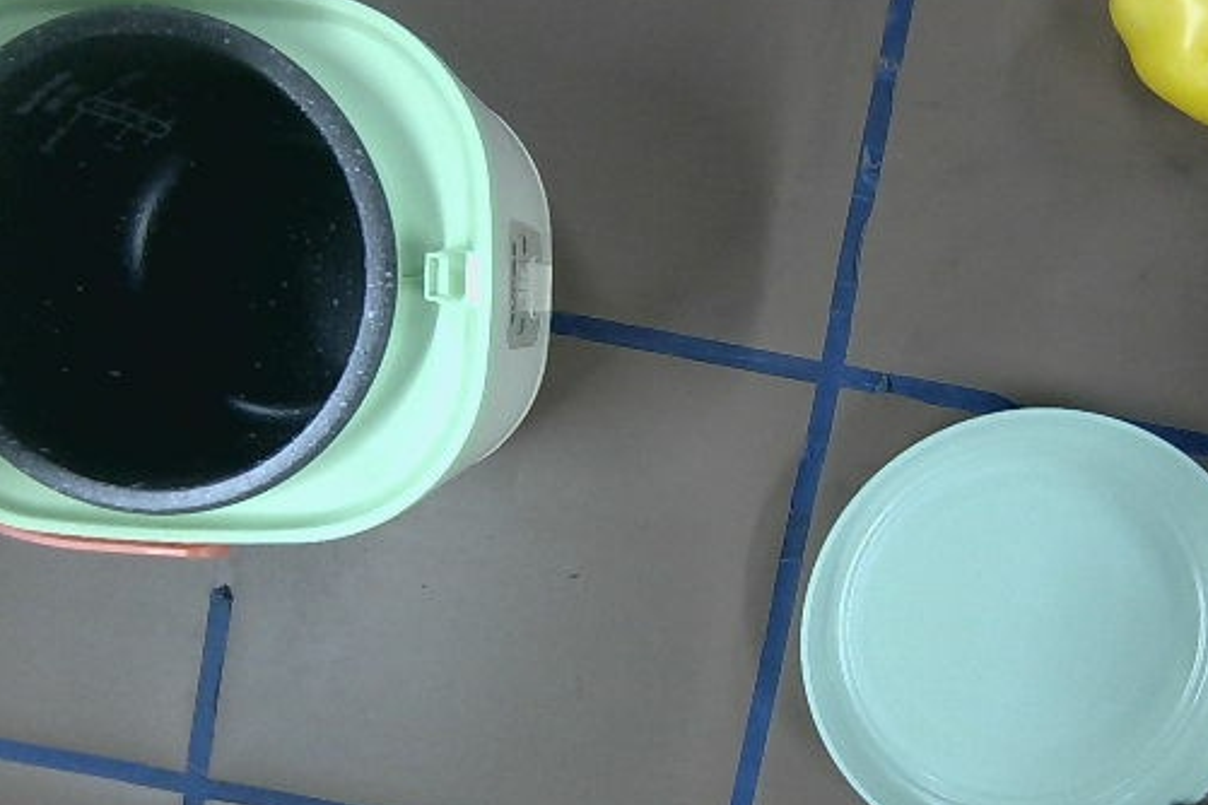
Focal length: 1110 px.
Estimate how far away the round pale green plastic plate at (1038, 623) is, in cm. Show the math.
True size ≈ 20.0 cm
Opposite edges: (871, 803), (1202, 473)
Apparent size = sqrt((1202 - 871)^2 + (803 - 473)^2) = 467 px
Depth = focal length * true size / apparent size = 1110 * 20.0 / 467 = 47.5 cm
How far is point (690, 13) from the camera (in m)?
0.474
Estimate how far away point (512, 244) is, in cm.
35.9
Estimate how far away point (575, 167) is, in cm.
48.0
